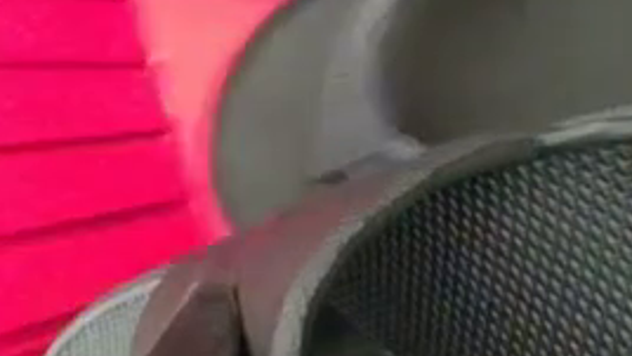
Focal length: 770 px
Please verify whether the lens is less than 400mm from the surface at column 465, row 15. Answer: Yep
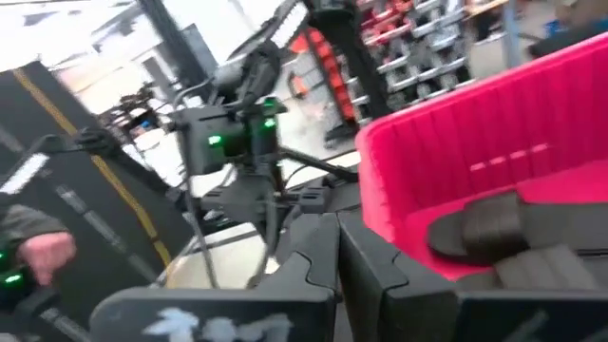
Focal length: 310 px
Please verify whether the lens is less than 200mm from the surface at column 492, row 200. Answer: Nope
